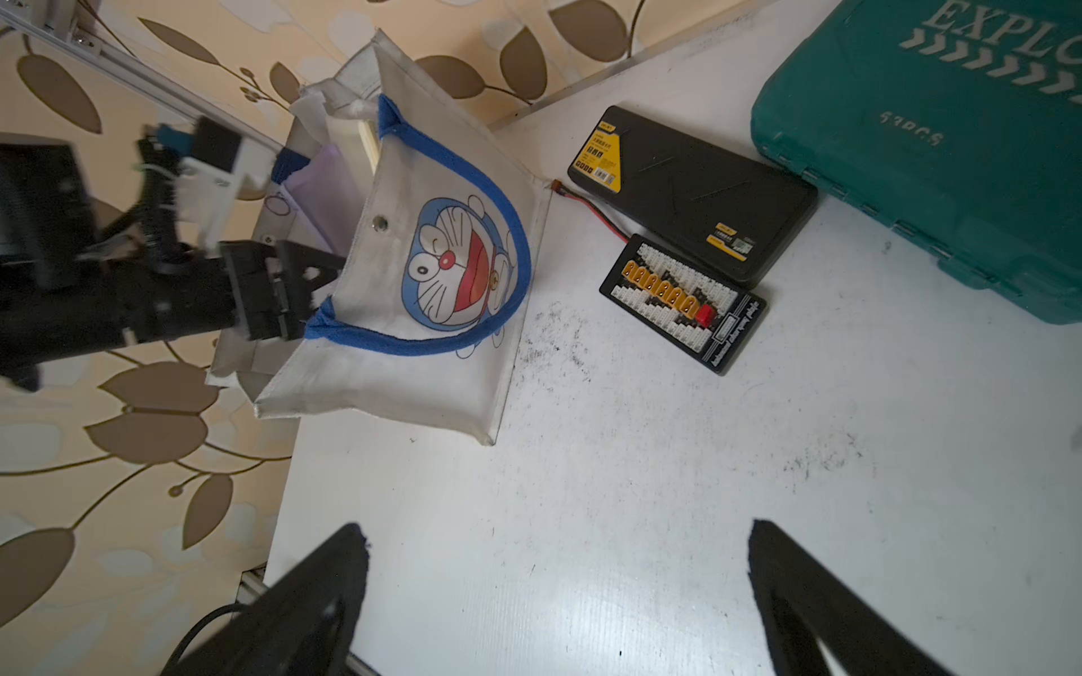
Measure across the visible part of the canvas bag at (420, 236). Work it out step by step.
True size ≈ 28.2 cm
Edge pixels: (377, 415), (453, 102)
Size in pixels = √((453 − 377)² + (415 − 102)²) = 322 px
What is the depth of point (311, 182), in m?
0.381
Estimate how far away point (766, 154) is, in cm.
31.6
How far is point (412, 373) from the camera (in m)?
0.359
